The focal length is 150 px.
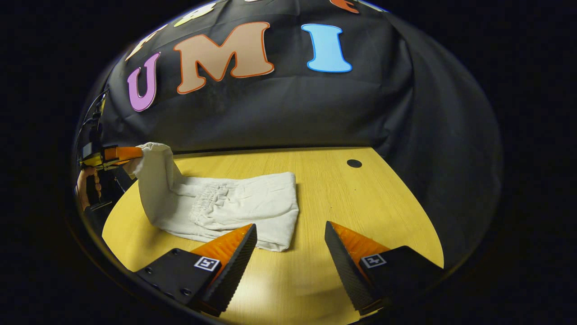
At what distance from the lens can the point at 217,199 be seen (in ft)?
1.035

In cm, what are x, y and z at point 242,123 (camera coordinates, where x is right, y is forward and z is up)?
(-18.5, 52.5, 18.8)

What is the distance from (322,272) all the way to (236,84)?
2.152 ft

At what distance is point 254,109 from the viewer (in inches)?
19.44

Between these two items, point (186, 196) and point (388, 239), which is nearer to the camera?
point (388, 239)

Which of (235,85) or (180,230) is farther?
(235,85)

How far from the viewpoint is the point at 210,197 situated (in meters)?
0.308

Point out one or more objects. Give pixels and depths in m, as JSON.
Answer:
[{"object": "light wooden table", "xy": [351, 212], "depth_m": 0.305}, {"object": "black cloth wall", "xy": [279, 112], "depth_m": 0.504}]

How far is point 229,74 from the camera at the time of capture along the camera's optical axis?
1.283ft

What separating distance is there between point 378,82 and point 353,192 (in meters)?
0.501

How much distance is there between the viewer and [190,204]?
331mm

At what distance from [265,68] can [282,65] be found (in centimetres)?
6.3

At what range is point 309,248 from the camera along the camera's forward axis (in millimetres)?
234

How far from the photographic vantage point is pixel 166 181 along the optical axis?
1.117ft

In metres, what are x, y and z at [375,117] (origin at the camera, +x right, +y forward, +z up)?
(0.368, 0.503, 0.237)

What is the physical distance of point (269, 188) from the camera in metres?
0.347

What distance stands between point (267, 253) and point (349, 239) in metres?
0.199

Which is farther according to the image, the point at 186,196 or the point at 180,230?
the point at 186,196
